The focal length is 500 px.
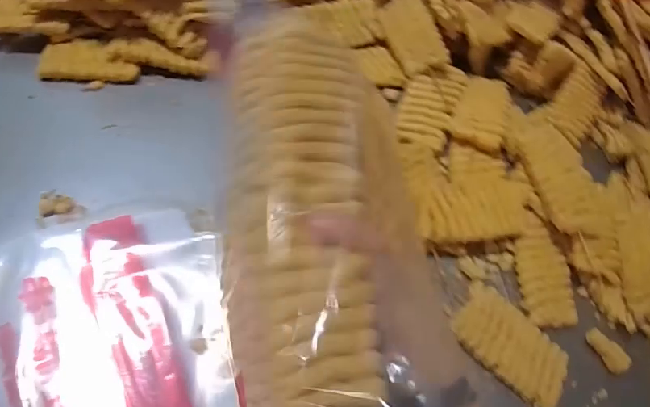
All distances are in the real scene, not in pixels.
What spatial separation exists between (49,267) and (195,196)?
0.187 metres

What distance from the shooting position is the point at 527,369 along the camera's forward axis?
506 mm

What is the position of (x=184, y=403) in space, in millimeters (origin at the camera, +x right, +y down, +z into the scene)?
(-140, 190, 444)

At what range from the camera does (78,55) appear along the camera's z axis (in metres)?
0.647

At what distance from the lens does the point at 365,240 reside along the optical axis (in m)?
0.353

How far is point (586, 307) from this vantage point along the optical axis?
1.935 feet

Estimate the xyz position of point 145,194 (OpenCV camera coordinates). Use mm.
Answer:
(-211, -14, 561)

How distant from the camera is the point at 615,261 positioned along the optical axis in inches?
23.66

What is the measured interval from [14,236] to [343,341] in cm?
42.7

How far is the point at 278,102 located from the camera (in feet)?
1.223

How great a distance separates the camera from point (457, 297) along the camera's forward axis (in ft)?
1.832

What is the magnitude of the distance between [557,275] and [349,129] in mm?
367

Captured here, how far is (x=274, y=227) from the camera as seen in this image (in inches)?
12.91

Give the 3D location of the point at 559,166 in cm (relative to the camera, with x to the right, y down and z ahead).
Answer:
(31.8, -5.6, 62.6)

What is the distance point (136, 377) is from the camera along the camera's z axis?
1.453 ft
